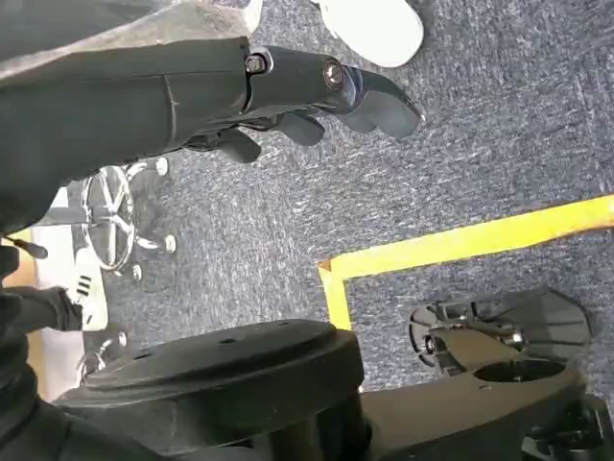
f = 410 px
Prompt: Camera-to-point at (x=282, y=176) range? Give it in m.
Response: Approx. 0.794 m.

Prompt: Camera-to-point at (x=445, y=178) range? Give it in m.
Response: Approx. 0.589 m.

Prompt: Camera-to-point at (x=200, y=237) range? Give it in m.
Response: Approx. 0.954 m.

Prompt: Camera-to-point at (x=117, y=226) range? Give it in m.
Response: Approx. 1.163 m.

